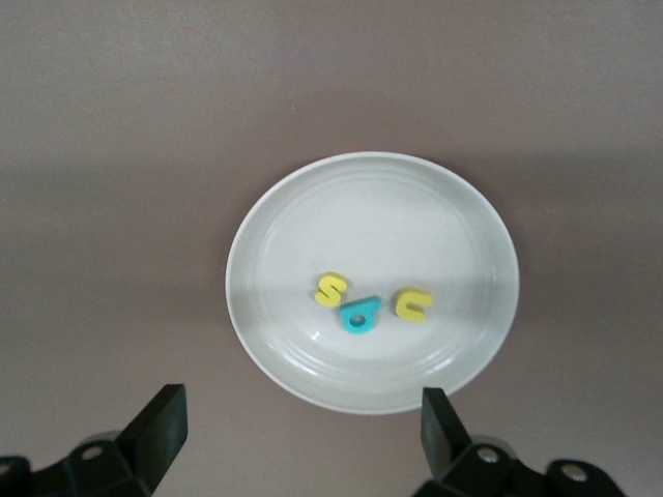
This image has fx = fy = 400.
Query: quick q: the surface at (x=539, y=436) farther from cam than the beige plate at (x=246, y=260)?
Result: yes
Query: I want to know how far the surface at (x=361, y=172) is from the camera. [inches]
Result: Looks like 10.1 in.
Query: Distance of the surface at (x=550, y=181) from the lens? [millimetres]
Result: It's about 260 mm away.
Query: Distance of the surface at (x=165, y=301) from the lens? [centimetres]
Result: Somewhere near 31.2 cm.
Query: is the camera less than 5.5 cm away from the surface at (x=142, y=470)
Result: no
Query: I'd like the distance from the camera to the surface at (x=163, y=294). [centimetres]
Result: It's about 31.0 cm away.
